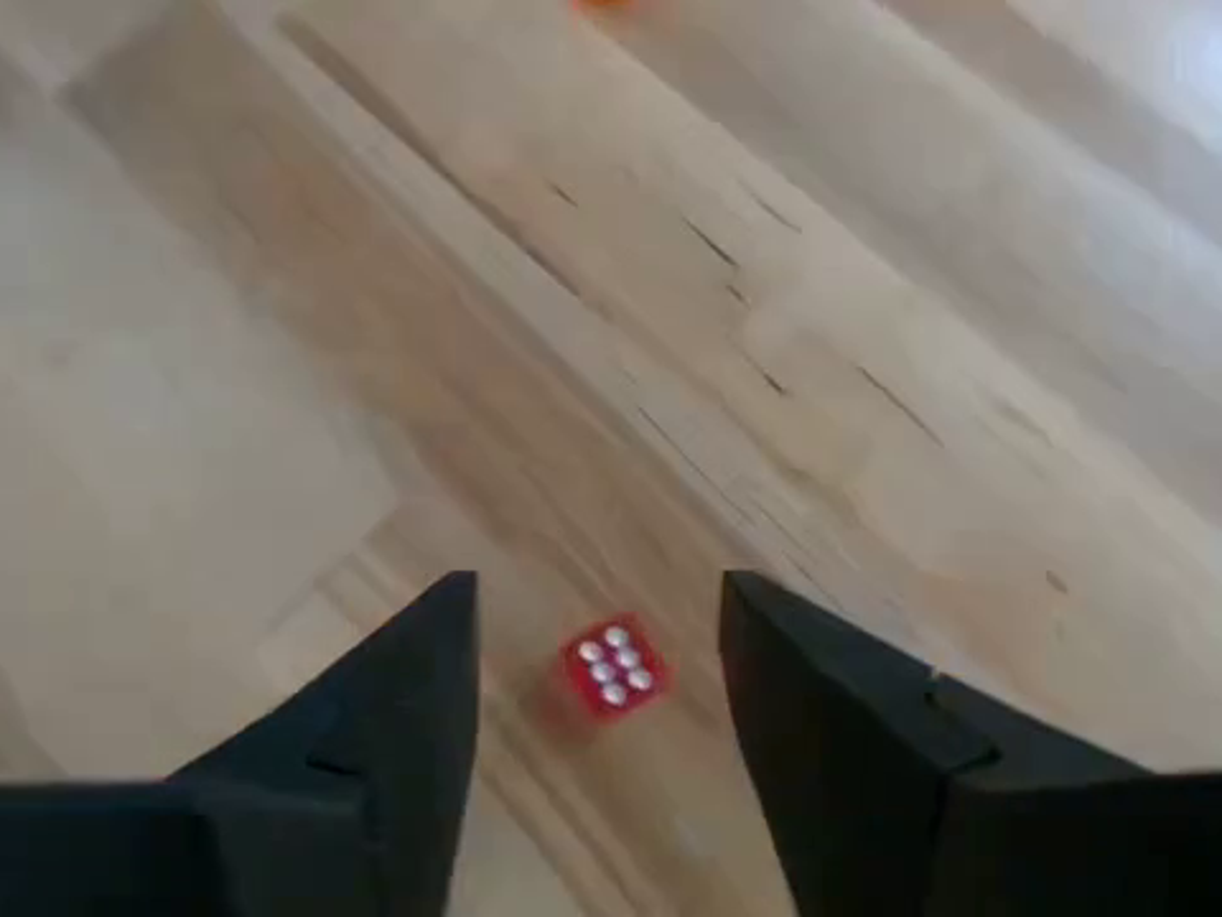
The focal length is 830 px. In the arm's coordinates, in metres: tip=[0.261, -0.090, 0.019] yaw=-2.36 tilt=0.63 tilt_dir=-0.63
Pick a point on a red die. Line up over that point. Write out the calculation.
Red die: at (609, 658)
Going straight down, the gripper lands at: (618, 618)
Error right in the image ≈ -0.001 m
Error up in the image ≈ -0.007 m
Image right, in the arm's axes = (cos(yaw), sin(yaw)) = (cos(-2.36), sin(-2.36)) = (-0.710, -0.704)
Image up, in the arm's axes = (-sin(yaw), cos(yaw)) = (0.704, -0.710)
Move = error right × image right + error up × image up = -0.001 × (-0.710, -0.704) + (-0.007) × (0.704, -0.710) = (-0.004, 0.006) m
New position = tip + move = (0.261, -0.090) + (-0.004, 0.006) = (0.257, -0.084) m
Length of the move = √((-0.004)² + 0.006²) = 0.007 m
Lined up to begin with (within 0.02 m)? 0.007 < 0.02, so yes
